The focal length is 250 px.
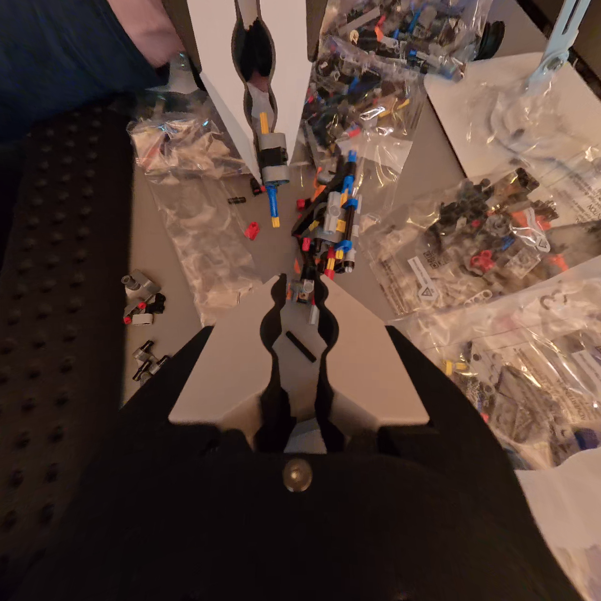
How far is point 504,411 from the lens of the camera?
0.531 feet

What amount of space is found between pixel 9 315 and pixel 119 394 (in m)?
0.11

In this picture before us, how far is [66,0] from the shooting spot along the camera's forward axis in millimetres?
197

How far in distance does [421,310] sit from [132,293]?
0.24m

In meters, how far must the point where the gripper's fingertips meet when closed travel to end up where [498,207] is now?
0.19

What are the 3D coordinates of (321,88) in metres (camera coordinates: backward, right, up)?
(-0.270, 0.022, 0.226)

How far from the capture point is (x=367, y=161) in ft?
0.80

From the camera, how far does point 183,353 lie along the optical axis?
82mm

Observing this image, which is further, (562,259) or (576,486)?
(562,259)

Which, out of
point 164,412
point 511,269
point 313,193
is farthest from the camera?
point 313,193

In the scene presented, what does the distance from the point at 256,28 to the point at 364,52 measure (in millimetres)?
195

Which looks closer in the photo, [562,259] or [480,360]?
[480,360]

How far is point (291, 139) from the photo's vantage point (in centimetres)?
15.4

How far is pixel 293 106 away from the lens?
0.15 meters

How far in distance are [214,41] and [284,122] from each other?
0.05 metres

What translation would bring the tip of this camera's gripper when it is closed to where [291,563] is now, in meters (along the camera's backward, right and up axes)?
(0.113, -0.002, -0.056)

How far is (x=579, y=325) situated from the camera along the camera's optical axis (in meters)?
0.18

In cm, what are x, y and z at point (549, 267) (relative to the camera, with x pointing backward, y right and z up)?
(-20.2, 20.0, 2.6)

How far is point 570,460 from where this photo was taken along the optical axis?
0.499 feet

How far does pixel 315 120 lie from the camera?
0.26 meters

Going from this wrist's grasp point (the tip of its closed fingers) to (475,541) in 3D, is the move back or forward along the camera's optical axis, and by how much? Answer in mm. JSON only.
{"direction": "back", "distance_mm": 111}

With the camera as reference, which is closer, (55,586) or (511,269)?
(55,586)

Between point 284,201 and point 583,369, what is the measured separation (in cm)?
25.8

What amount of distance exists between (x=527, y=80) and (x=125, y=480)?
17.45 inches

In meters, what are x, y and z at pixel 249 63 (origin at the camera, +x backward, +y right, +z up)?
(-0.172, -0.035, 0.162)

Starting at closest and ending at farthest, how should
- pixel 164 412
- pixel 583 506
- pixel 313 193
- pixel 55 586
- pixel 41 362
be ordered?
pixel 55 586, pixel 164 412, pixel 583 506, pixel 41 362, pixel 313 193

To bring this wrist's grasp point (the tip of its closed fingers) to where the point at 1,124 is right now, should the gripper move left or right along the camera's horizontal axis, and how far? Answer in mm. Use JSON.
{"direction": "left", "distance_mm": 305}
